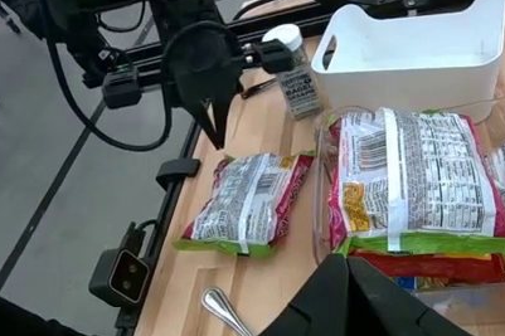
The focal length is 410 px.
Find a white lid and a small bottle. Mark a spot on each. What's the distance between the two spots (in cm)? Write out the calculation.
White lid: at (287, 33), depth ≈ 44.4 cm
Small bottle: at (299, 83), depth ≈ 46.3 cm
Offset across the image ≈ 5.1 cm
Depth offset = 46.3 - 44.4 = 1.9 cm
Straight-line distance = √(offset across the image² + depth offset²) = √(5.1² + 1.9²) = 5.4 cm
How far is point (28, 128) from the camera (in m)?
2.561
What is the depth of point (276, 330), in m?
0.065
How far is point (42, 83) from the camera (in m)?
2.913
